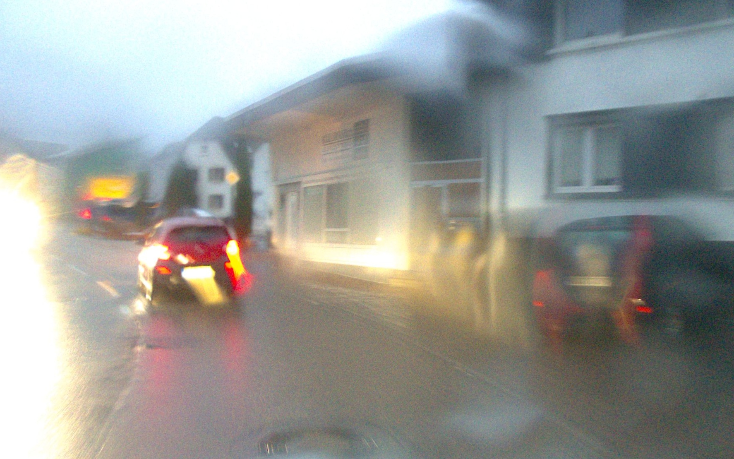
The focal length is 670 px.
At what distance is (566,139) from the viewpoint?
12.7m

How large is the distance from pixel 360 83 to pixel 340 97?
5.03 feet

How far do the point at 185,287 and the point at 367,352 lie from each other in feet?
15.2

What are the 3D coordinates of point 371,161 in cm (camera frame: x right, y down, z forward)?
(12, -172, 1758)

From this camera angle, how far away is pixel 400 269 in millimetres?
15760

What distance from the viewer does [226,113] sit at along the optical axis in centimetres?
2509

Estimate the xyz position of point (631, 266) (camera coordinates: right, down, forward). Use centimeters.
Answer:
(301, 40, 758)

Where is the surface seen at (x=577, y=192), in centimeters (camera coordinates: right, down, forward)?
(393, -66, 1240)

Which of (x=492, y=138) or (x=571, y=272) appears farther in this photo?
(x=492, y=138)

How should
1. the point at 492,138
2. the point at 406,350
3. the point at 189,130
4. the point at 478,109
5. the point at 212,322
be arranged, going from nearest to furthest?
the point at 406,350
the point at 212,322
the point at 492,138
the point at 478,109
the point at 189,130

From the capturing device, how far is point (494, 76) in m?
13.5

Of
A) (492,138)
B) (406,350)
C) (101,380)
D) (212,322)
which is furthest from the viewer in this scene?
(492,138)

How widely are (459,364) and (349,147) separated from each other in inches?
470

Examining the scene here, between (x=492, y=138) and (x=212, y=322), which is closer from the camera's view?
(x=212, y=322)

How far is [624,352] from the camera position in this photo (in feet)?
25.3

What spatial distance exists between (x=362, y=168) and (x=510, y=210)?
19.2 feet

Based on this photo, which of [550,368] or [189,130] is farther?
[189,130]

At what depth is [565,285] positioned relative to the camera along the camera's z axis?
26.2ft

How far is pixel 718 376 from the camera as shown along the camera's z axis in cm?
639

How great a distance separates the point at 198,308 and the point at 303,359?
4566 millimetres

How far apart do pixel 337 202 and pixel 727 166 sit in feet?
34.9

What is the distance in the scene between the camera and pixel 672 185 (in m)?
11.3

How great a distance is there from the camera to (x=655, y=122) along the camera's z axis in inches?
451
